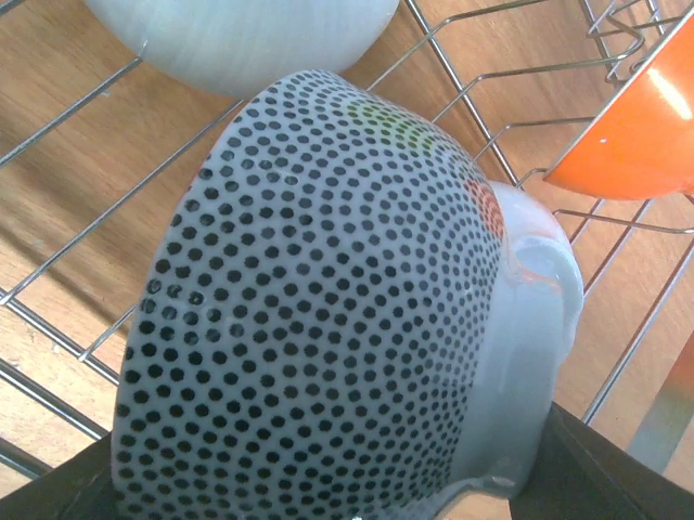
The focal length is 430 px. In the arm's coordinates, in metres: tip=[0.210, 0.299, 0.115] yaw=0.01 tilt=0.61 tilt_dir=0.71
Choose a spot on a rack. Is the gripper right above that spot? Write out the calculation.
Rack: at (613, 21)
Spot straight below the gripper: (235, 316)
Gap right in the picture ≈ 0.261 m
Gap up in the picture ≈ 0.181 m
Picture right, in the arm's axes = (cos(yaw), sin(yaw)) = (cos(0.01), sin(0.01)) = (1.000, 0.010)
Picture up, in the arm's axes = (-sin(yaw), cos(yaw)) = (-0.010, 1.000)
Move = gap right × picture right + gap up × picture up = 0.261 × (1.000, 0.010) + 0.181 × (-0.010, 1.000) = (0.259, 0.184) m
New position = tip + move = (0.210, 0.299) + (0.259, 0.184) = (0.469, 0.483) m
Length of the move = √(0.259² + 0.184²) = 0.318 m
Lined up (within 0.02 m)? 0.318 ≥ 0.02, so no
